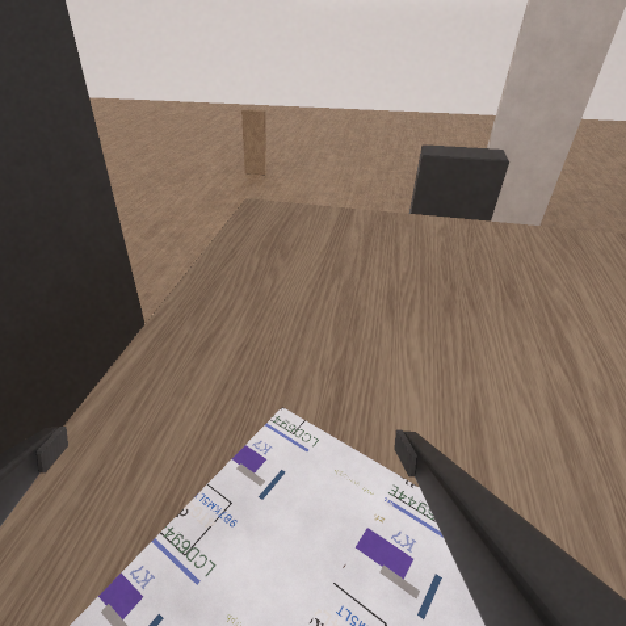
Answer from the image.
For the fingers to point right at pixel column 286, row 610, the wrist-cam view says move down.
The depth of pixel column 465, row 419 is 0.386 m.
Measured sideways from the fingers, the position of pixel column 465, row 419 is 0.186 m right.
The up/down move of the end effector in its own frame that lines it up with pixel column 352, row 519 is 0.152 m down.
The estimated depth of pixel column 352, row 519 from the camera is 0.315 m.
Relative to the gripper, pixel column 352, row 519 is on the right.
The camera sees pixel column 286, row 610 at a depth of 0.270 m.
